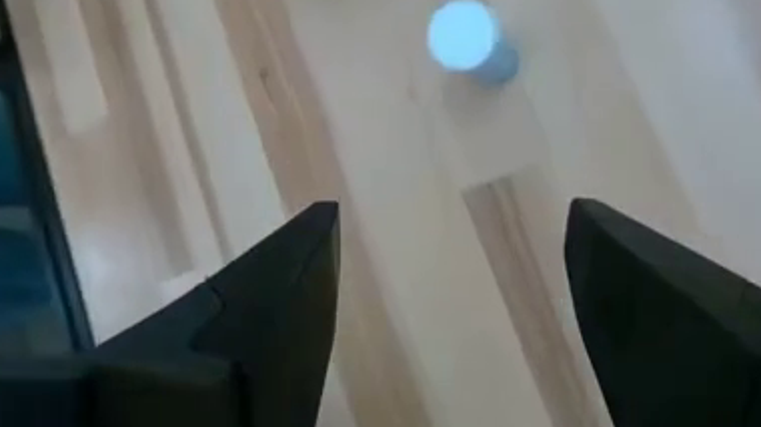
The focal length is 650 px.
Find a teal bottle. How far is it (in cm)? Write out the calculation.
Position in the image: (467, 39)
Edges: (439, 64), (498, 27)
Size in the image = √((498 − 439)² + (64 − 27)²) = 70 px
Physical size ≈ 2.5 cm
Depth = focal length × physical size ÷ size in the image = 650 × 2.5 ÷ 70 = 23.2 cm
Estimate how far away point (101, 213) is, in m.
0.368
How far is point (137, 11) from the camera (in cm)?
36.8
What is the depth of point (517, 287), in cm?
28.6
